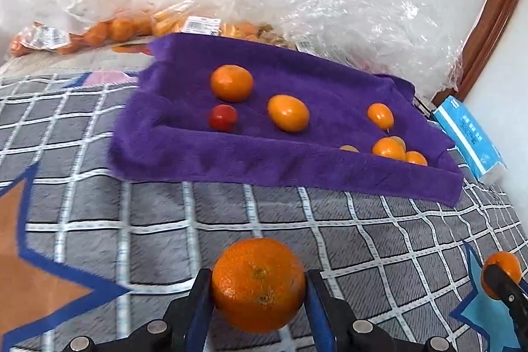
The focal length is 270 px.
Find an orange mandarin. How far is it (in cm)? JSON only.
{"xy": [257, 284], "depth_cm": 9.7}
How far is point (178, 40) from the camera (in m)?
0.240
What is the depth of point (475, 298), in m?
0.177
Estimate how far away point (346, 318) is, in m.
0.080
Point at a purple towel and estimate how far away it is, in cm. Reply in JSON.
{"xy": [263, 163], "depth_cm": 17.2}
